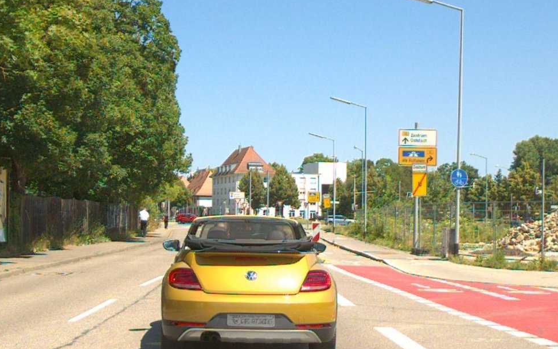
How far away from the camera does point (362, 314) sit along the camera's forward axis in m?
14.7

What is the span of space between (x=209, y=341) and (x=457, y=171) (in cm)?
2465

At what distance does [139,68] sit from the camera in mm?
46040

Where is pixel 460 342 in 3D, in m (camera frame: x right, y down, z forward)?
(2.24, 1.97, 11.46)

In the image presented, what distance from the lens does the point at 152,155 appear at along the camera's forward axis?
154ft

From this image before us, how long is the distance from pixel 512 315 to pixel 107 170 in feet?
93.5

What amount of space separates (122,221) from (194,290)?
4821 cm

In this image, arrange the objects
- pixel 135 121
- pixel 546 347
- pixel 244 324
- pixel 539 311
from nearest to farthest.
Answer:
pixel 244 324 → pixel 546 347 → pixel 539 311 → pixel 135 121

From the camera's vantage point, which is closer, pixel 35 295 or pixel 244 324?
pixel 244 324

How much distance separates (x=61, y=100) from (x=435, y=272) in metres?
12.0

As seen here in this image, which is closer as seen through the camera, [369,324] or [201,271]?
[201,271]

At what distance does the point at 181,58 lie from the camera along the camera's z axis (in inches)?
1967

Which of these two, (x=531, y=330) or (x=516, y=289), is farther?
(x=516, y=289)

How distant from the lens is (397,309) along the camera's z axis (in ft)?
51.6

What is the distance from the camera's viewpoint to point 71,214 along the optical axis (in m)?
41.3

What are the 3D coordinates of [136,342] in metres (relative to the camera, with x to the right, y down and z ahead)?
(-1.70, 1.92, 10.98)

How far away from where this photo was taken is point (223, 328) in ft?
27.3

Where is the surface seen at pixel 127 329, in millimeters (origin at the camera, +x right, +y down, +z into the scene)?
(-2035, 1969, 12268)

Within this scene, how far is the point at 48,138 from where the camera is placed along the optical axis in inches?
1033

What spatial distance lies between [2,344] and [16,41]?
8.93m

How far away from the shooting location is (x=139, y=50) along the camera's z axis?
161 ft

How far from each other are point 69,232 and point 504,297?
24.3 metres

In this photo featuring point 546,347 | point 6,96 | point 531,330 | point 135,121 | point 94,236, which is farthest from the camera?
point 135,121
